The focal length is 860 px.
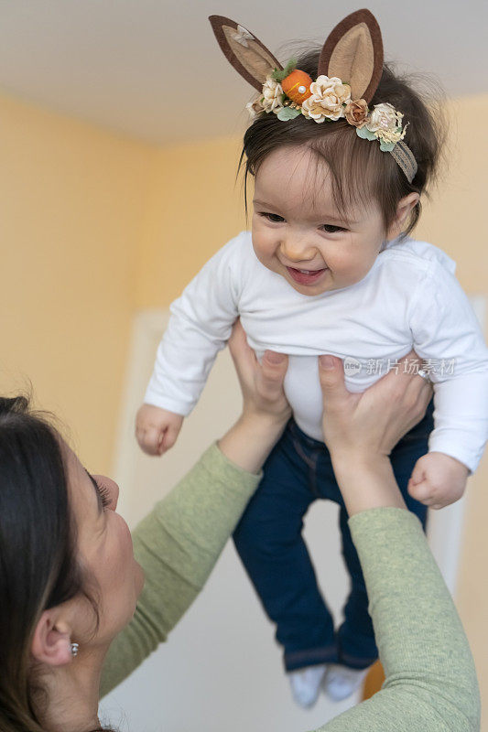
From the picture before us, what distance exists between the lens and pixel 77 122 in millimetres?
2383

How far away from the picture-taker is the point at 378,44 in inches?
35.2

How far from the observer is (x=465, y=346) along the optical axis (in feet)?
3.50

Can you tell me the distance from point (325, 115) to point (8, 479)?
1.70 ft

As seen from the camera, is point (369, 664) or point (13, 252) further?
point (13, 252)

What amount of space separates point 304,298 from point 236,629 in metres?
1.29

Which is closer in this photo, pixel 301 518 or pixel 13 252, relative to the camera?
pixel 301 518

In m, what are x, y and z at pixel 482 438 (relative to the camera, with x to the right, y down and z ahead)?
(0.30, 0.09, 1.07)

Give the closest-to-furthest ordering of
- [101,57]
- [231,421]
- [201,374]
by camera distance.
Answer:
[201,374], [101,57], [231,421]

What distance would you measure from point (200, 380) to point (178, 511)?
19cm

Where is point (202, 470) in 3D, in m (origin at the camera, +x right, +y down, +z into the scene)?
(-0.06, 0.15, 1.21)

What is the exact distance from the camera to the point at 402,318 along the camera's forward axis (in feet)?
3.49

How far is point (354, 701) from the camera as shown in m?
1.95

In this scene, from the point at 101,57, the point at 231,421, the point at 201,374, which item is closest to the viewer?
the point at 201,374

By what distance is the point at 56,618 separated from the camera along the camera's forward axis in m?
0.81

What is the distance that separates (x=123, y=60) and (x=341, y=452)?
1.13 m

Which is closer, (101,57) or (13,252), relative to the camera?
(101,57)

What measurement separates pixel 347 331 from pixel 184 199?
1.55m

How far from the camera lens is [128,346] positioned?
2.63m

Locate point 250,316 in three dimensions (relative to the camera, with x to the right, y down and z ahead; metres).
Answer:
(0.01, -0.07, 1.15)

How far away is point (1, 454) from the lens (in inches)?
31.1

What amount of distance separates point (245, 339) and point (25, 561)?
1.71 ft

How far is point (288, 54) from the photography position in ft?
5.03
